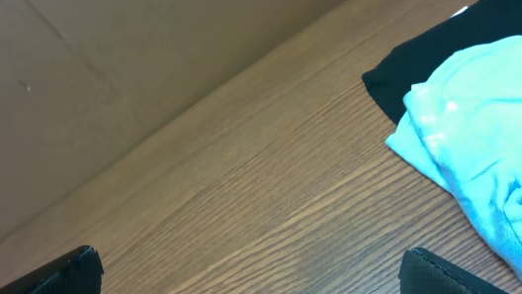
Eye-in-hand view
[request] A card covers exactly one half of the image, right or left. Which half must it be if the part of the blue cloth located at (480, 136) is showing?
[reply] Left.
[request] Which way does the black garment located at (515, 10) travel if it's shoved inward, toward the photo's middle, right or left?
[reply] Left.
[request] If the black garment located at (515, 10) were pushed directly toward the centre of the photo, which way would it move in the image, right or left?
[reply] Left.
